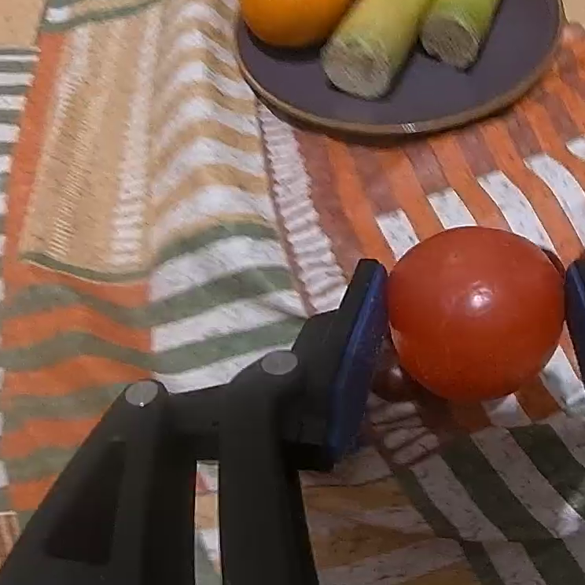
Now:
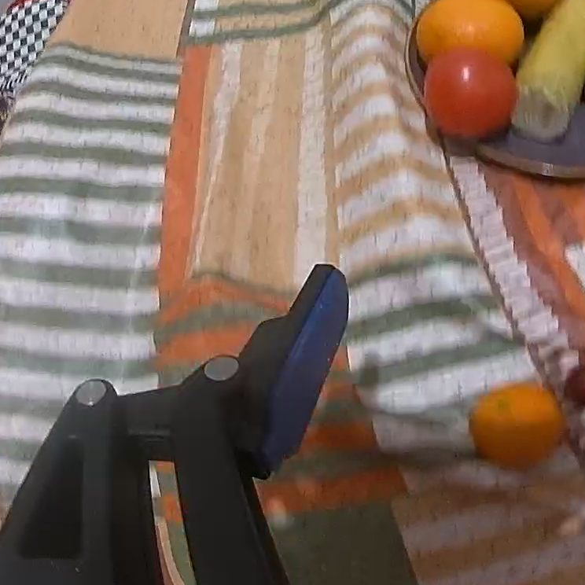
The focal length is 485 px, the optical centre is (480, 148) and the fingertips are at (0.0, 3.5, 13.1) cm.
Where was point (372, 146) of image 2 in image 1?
[179, 115]
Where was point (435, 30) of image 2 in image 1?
out of view
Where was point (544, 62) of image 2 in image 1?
[364, 12]
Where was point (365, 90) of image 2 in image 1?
[180, 59]
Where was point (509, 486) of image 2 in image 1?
[309, 490]
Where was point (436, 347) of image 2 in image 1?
[235, 328]
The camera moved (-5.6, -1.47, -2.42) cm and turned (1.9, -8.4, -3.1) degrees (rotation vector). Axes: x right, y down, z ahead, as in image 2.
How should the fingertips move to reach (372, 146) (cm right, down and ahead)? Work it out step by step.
Same point in image 1: (179, 115)
Lens distortion: too large to triangulate
Estimated depth ≈ 23.8 cm
Right of the camera = (x - centre x) · depth / focal length = (372 - 480) · 23.8 / 485 = -5.3 cm
Down from the camera = (y - centre y) · depth / focal length = (146 - 148) · 23.8 / 485 = -0.1 cm
Offset = (right, down, depth) - fingertips = (-5.3, -0.1, 23.8) - (0.0, 3.5, 13.1) = (-5.3, -3.6, 10.7) cm
Between the fingers? no
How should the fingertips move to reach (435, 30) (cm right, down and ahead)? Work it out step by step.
Same point in image 1: out of view, so can't triangulate
Estimated depth ≈ 26.7 cm
Right of the camera ≈ -2.5 cm
Down from the camera ≈ -6.7 cm
Offset = (right, down, depth) - fingertips = (-2.5, -6.7, 26.7) - (0.0, 3.5, 13.1) = (-2.5, -10.2, 13.6) cm
Between the fingers? no
